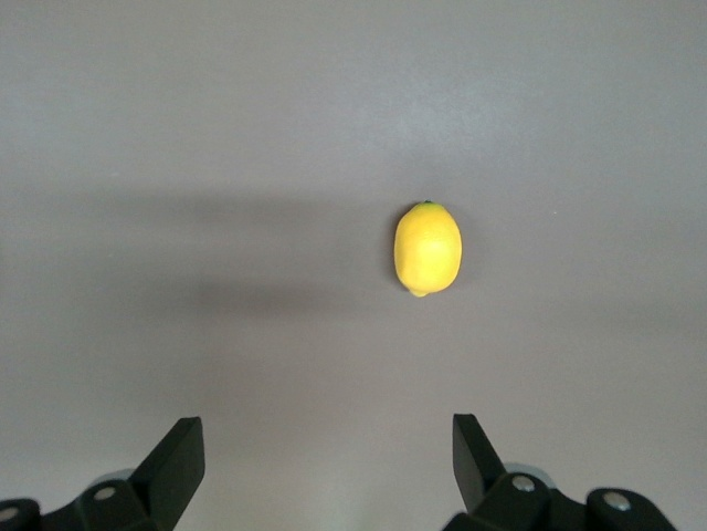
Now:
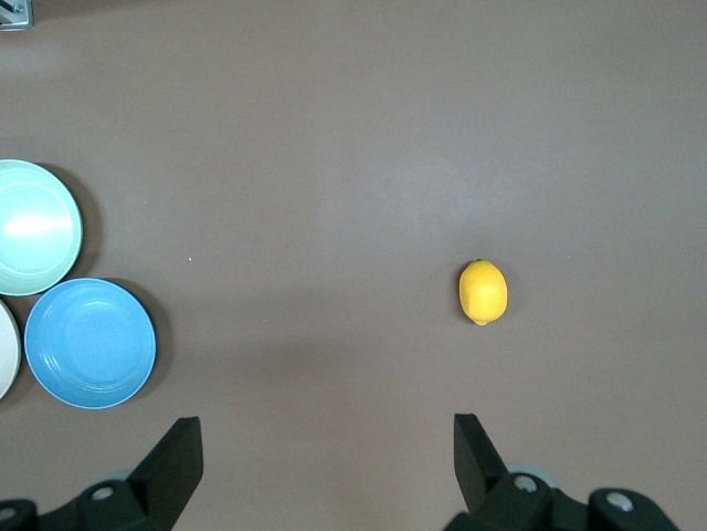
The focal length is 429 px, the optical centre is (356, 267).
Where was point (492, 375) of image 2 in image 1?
[425, 360]
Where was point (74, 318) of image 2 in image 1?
out of view
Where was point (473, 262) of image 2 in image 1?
[419, 205]
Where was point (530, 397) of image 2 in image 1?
[471, 392]
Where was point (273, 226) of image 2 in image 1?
[123, 112]
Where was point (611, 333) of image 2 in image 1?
[589, 322]
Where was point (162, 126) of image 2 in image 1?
out of view
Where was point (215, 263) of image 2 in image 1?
[31, 161]
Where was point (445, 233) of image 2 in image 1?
[386, 157]
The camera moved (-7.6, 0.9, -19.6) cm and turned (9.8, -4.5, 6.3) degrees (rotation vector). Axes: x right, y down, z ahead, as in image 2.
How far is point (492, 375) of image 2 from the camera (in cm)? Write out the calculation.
Same point in image 1: (425, 360)
Lens distortion: small
Without the rotation = (425, 360) rotated by (-9.8, 4.5, -6.3) degrees = (480, 432)
Parallax in y = 432 - 375 = 57 px
Pixels from centre = 432 - 267 = 165 px
Depth = (focal length * move down - pixels from centre * move ahead) / parallax = (429 * 0.9 - 165 * (-19.6)) / 57 = (386.1 - (-3234)) / 57 = 3620.1 / 57 = 63.5 cm
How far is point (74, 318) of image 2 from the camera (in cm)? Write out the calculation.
Same point in image 1: out of view, so can't triangulate
Estimated depth ≈ 63.8 cm
